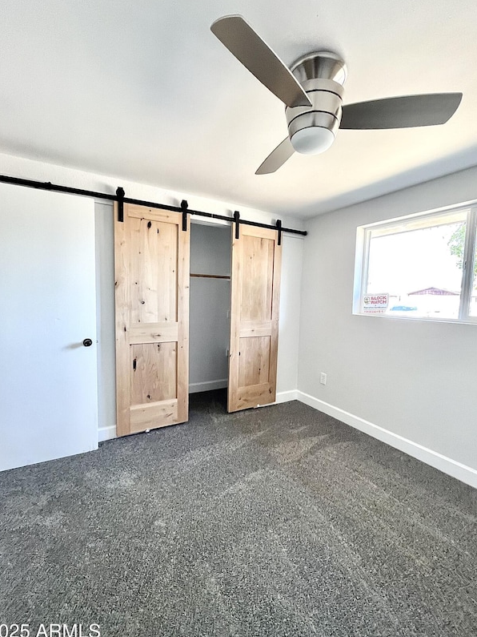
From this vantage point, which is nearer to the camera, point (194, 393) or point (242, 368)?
point (242, 368)

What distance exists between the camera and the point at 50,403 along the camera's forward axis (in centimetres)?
230

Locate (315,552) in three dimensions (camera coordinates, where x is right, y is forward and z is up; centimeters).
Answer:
(42, 150, -126)

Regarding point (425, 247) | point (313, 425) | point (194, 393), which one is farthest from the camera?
point (194, 393)

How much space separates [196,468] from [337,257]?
2.58 metres

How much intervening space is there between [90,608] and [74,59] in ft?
7.79

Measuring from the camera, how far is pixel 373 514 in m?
1.78

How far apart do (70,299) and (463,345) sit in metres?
3.13

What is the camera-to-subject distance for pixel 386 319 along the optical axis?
2.71 metres

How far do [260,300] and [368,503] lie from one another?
217cm

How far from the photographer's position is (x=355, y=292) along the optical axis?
119 inches

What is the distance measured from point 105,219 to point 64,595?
2.50m

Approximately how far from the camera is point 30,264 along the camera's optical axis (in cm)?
218

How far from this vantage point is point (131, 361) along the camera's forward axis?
2689 mm

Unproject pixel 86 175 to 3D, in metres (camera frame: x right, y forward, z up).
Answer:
(-1.29, 2.44, 1.22)

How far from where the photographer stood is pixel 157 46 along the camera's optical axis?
3.84 ft

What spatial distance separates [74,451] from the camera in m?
2.40

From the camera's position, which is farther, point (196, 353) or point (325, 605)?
point (196, 353)

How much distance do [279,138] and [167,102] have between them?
2.29 ft

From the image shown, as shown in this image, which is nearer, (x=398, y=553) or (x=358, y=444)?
(x=398, y=553)

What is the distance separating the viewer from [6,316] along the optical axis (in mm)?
2127

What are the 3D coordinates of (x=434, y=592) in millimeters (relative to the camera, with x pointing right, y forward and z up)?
(918, 1300, -1283)

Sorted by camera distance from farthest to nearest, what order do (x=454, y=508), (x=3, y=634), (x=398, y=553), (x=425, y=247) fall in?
(x=425, y=247) → (x=454, y=508) → (x=398, y=553) → (x=3, y=634)
